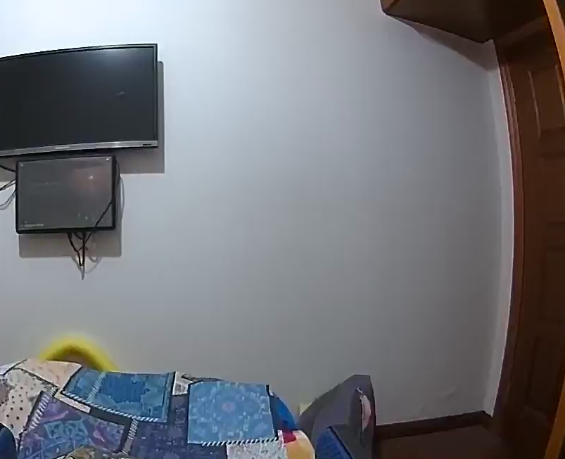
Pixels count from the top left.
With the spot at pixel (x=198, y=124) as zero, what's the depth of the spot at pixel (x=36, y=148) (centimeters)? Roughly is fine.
approximately -24 cm
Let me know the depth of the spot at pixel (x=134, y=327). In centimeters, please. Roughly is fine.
approximately 160 cm
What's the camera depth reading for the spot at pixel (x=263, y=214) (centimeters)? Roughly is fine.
approximately 175 cm
